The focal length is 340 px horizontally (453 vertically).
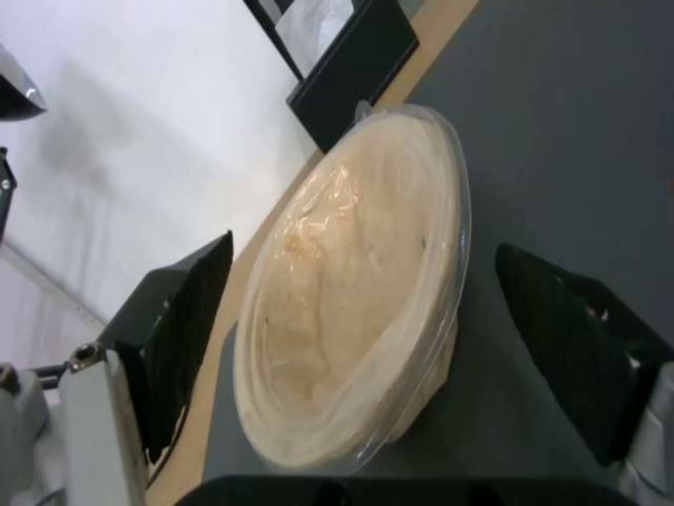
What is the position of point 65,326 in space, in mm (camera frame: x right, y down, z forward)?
(-516, 103, 646)

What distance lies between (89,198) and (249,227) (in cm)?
29.1

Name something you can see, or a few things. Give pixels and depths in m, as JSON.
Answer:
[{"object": "bowl", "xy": [358, 288], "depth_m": 0.224}]

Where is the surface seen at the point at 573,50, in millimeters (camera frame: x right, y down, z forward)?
(165, -107, 237)

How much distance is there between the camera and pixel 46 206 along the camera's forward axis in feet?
2.03

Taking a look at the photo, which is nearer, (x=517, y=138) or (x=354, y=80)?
(x=517, y=138)

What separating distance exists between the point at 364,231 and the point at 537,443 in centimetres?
14.3

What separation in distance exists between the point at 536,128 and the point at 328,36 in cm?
39.7

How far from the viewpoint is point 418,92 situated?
412 mm

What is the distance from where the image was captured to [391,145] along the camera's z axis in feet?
0.70

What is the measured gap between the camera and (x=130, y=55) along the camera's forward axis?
0.59 meters

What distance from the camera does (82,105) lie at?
0.59 m

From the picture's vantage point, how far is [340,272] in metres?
0.25

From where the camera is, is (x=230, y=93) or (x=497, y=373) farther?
(x=230, y=93)

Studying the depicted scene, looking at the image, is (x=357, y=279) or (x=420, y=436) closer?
(x=420, y=436)

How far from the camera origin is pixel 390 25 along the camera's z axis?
0.51 meters

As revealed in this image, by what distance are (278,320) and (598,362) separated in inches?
6.97

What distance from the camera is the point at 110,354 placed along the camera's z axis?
0.07 meters
